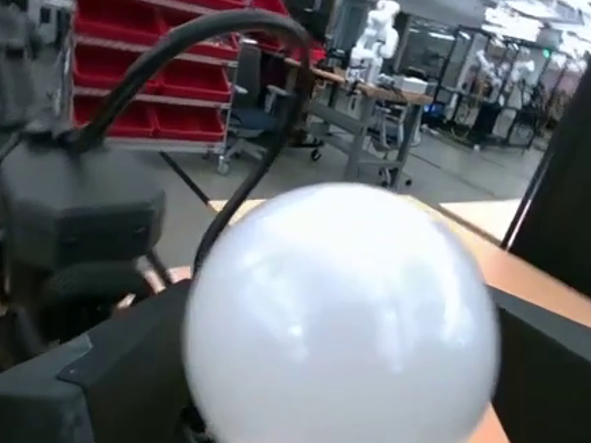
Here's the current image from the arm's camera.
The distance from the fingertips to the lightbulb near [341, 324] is 3.2 centimeters.
